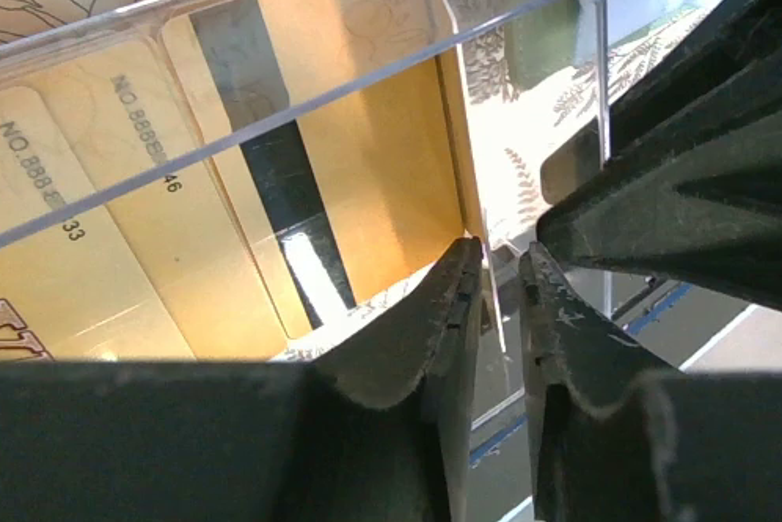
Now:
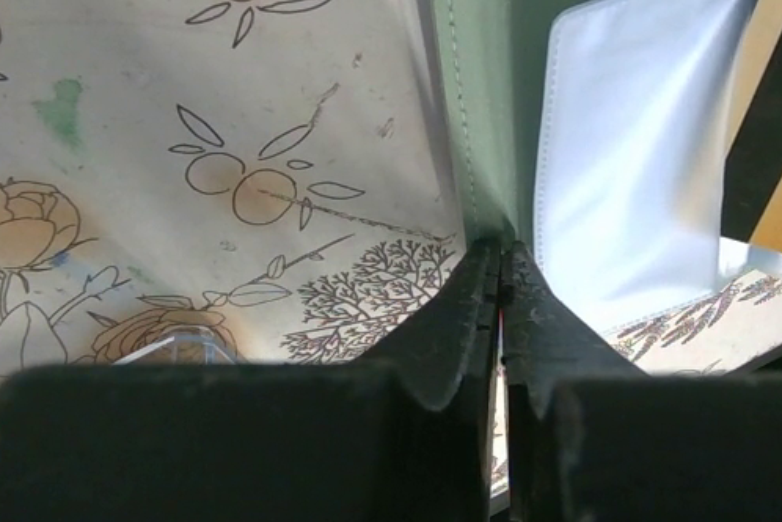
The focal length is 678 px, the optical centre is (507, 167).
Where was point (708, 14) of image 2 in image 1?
out of view
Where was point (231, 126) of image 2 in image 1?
out of view
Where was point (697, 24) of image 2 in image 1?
out of view
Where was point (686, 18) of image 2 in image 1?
out of view
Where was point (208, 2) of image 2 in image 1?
out of view
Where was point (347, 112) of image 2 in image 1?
out of view
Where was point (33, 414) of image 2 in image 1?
on the gripper
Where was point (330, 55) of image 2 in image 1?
out of view
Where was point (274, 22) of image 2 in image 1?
out of view
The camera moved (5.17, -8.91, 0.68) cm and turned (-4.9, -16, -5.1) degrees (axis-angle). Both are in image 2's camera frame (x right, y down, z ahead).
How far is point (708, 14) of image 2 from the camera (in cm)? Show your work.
Match in image 1: out of view, so can't triangulate
Depth by eye ≈ 13.0 cm
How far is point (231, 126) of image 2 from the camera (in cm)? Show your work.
Match in image 1: out of view, so can't triangulate
Depth by eye ≈ 11.6 cm
